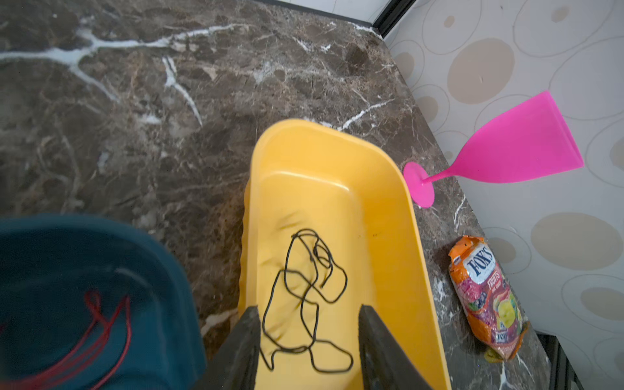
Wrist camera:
If I want the fingers aimed exactly at the blue tray at x=63, y=255, how do I shift them without going forward? Answer in centimetres. Round it. Spell it out. thirteen centimetres to the left and one centimetre up
Left of the end effector or right of it, where's the candy bag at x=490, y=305? right
need to line the fingers up with the big yellow tray at x=326, y=183, which way, left or right? right
